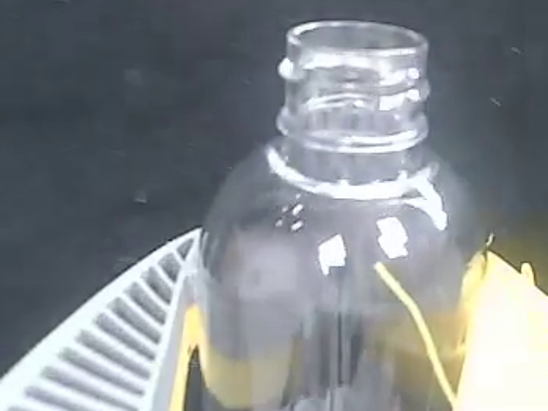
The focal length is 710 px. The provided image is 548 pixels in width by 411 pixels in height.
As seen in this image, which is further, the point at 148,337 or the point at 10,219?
the point at 10,219

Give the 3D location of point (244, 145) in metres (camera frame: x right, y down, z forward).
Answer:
(-0.008, -0.017, 0.202)

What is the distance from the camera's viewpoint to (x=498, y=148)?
21.6 centimetres

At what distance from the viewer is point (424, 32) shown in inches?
8.42

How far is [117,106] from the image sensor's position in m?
0.196

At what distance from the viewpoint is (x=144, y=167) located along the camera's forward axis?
0.644 ft

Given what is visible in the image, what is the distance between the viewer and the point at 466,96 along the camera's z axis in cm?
21.5

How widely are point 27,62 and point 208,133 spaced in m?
0.051

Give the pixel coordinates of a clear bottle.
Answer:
(350, 192)

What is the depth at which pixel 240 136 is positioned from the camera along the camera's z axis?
0.202 meters

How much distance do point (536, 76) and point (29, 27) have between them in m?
0.151

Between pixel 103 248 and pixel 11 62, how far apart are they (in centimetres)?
5.5

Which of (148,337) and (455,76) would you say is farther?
(455,76)

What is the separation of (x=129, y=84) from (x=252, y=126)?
36mm

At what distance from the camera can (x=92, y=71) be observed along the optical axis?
195 millimetres

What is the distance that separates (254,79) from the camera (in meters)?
0.204

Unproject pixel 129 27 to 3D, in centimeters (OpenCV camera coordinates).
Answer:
(-4.0, -4.9, 19.8)
